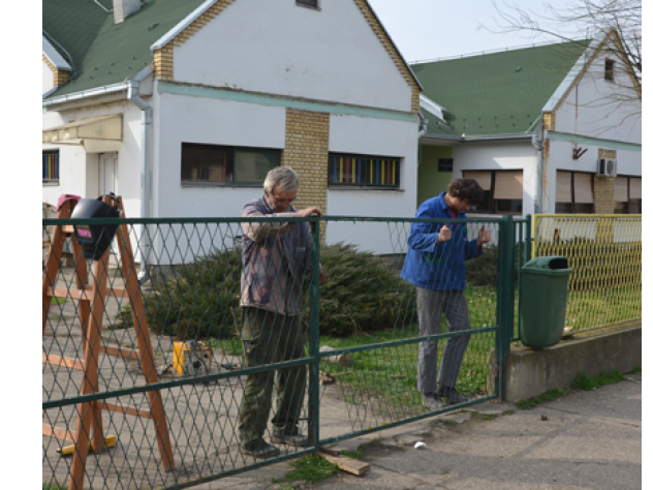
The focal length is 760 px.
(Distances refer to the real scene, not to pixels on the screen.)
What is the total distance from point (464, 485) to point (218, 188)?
10621mm

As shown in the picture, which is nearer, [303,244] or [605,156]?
[303,244]

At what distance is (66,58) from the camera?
1694 cm

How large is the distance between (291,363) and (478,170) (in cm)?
1772

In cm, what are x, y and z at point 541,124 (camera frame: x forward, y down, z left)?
(2038, -325, -582)

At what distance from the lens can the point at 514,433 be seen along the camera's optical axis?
18.3 ft

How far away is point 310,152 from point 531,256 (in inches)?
379

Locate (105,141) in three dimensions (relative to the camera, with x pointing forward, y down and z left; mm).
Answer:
(14422, -1962, 4166)

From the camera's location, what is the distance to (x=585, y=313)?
25.3 ft

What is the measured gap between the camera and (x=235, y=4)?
14620 millimetres

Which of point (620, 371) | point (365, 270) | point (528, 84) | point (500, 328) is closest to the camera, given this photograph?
point (500, 328)

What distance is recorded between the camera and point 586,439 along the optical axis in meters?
5.51

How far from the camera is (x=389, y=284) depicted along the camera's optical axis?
980 cm

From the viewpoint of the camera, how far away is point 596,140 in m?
22.6

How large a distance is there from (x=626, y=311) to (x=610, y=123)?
16.4 m

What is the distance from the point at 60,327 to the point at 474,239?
20.0 ft

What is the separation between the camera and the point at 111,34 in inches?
687

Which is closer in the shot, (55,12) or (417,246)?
(417,246)

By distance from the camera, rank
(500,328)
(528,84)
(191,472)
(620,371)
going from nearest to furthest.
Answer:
(191,472) < (500,328) < (620,371) < (528,84)

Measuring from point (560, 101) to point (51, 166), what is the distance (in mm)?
13340

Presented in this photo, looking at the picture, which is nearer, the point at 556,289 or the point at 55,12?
the point at 556,289

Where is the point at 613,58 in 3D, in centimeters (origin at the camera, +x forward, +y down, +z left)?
(2091, -518, -797)

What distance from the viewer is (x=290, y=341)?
4.78m
